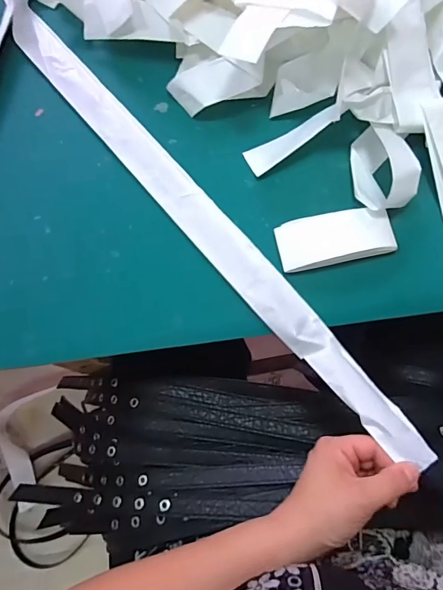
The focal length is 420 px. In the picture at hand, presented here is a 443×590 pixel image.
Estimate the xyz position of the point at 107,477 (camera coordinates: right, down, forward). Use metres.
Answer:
(-0.122, 0.196, 0.477)

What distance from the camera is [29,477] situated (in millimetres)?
1073

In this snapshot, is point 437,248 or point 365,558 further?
point 437,248

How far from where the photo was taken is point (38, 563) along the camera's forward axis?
1.05 metres

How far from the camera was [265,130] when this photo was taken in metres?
0.46

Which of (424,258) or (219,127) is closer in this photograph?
(424,258)

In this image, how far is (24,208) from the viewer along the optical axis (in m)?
0.44

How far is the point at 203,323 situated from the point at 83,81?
0.32 metres

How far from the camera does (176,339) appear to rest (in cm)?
45.1

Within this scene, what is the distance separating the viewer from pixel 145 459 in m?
0.46

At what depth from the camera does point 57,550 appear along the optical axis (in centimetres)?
105.7

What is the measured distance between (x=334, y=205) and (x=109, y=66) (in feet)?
1.05

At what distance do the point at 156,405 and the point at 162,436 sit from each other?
0.107 feet

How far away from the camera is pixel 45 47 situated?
0.51m

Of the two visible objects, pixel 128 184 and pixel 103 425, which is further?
pixel 103 425

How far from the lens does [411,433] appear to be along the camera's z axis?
35.4cm

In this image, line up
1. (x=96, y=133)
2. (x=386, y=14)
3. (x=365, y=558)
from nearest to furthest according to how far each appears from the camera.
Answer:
(x=365, y=558) < (x=386, y=14) < (x=96, y=133)

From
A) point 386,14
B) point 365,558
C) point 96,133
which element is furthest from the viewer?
point 96,133

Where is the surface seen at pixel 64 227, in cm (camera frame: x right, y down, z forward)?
(-16.1, -7.1, 43.9)

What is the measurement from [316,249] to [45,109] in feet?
1.15

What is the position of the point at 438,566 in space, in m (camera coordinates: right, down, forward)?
(0.193, 0.240, 0.379)

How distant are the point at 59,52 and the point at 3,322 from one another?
0.33 m

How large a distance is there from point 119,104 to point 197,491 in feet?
1.40
